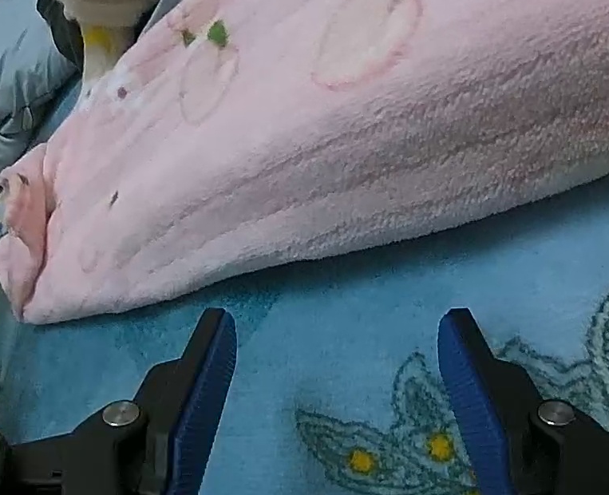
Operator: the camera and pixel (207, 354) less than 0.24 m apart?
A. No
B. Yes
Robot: B. Yes
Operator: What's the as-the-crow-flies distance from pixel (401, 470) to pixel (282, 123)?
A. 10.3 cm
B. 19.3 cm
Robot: A. 10.3 cm
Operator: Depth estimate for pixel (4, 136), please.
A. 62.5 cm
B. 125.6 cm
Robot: A. 62.5 cm
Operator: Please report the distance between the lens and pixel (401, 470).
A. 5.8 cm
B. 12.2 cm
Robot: B. 12.2 cm
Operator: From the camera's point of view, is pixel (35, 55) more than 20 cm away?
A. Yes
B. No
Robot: A. Yes
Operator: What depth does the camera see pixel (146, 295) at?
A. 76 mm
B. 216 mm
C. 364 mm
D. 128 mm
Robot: B. 216 mm
